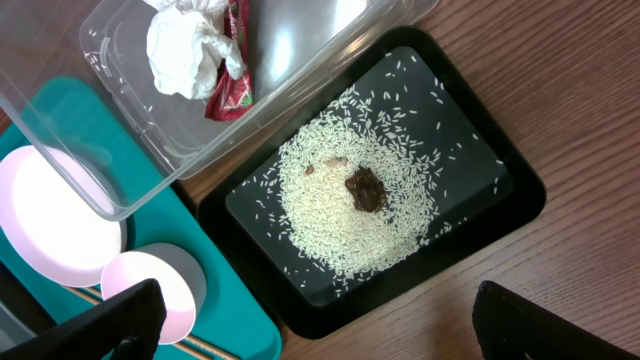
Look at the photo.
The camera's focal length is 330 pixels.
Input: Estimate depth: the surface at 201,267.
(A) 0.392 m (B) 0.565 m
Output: A
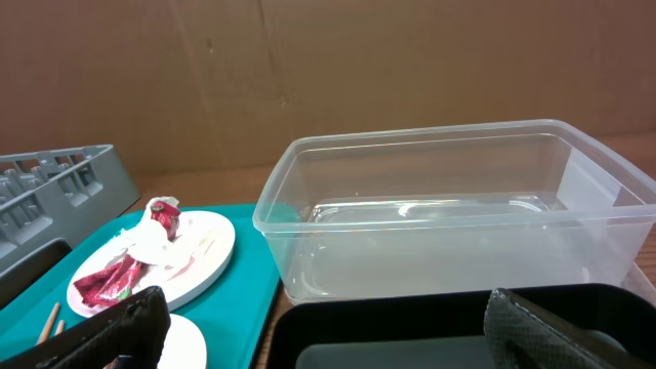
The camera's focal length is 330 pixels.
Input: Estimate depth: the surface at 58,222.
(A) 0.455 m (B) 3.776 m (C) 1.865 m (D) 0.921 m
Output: A
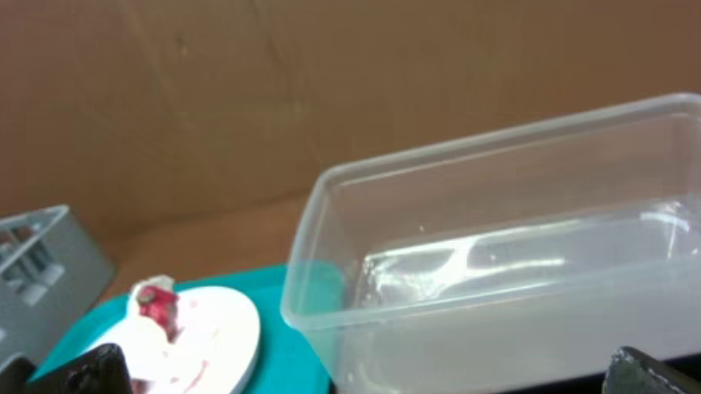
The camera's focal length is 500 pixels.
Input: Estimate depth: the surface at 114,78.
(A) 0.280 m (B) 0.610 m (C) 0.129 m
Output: B
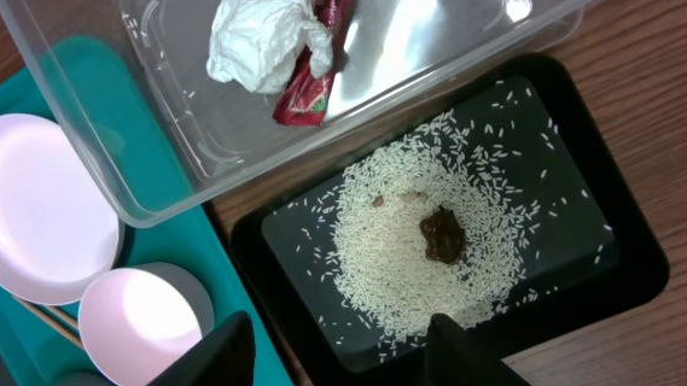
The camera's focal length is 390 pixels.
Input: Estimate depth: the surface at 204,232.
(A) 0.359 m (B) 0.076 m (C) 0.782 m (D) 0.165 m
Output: A
